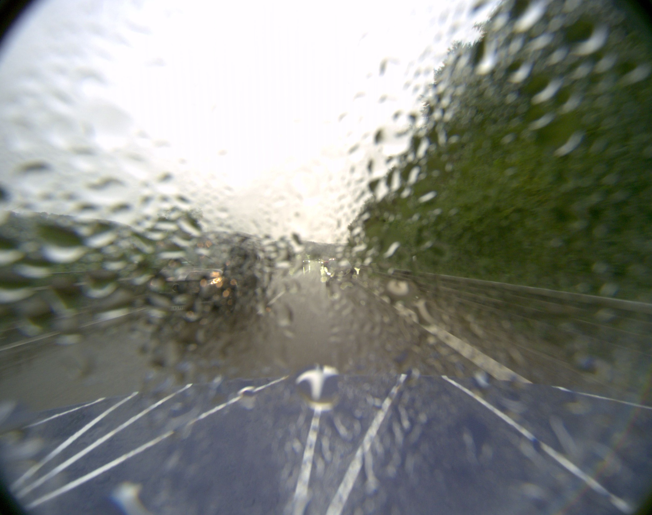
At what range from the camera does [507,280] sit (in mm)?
7454

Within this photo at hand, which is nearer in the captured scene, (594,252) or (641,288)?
(641,288)

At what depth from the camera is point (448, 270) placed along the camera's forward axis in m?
10.3

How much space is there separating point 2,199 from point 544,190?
2708cm

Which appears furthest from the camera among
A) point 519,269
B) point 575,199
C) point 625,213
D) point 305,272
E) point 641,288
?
point 305,272

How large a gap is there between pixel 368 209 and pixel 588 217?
6047cm

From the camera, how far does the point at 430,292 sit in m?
7.60

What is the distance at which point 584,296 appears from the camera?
17.1ft

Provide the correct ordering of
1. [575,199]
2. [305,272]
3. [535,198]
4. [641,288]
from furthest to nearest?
1. [305,272]
2. [535,198]
3. [575,199]
4. [641,288]

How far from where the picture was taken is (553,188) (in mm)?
6138

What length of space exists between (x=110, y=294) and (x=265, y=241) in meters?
43.4

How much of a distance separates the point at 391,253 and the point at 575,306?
1253 cm

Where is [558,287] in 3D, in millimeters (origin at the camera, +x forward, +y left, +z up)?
(5999, -6061, -722)

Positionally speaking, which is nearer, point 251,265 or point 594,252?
point 594,252

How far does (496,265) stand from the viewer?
8265 millimetres

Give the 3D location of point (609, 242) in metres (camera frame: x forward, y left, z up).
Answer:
(4.80, -5.92, 0.37)

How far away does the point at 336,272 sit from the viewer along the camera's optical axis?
47.3 ft

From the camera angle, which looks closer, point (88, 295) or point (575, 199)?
point (575, 199)

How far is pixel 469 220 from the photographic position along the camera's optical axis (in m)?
9.07

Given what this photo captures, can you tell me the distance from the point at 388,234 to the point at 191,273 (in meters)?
19.8

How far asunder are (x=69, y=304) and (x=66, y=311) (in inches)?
8.0

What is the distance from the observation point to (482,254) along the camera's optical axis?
9.54 m

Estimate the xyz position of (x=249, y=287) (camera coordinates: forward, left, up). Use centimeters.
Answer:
(814, 275, -97)
